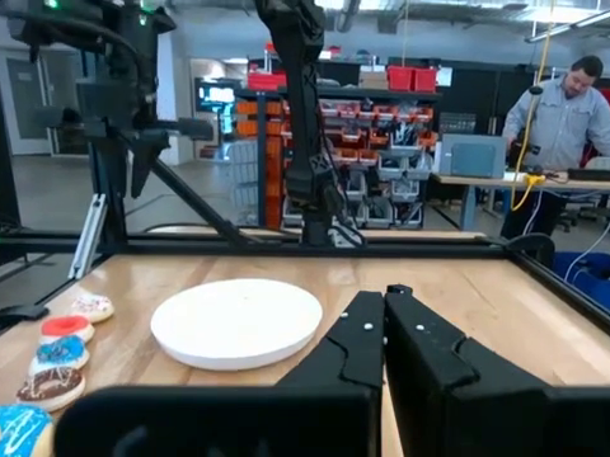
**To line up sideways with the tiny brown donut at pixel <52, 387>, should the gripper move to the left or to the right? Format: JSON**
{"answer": "left"}

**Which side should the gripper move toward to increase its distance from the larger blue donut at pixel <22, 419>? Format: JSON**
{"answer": "right"}

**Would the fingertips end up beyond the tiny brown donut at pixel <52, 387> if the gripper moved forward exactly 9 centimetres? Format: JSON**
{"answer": false}

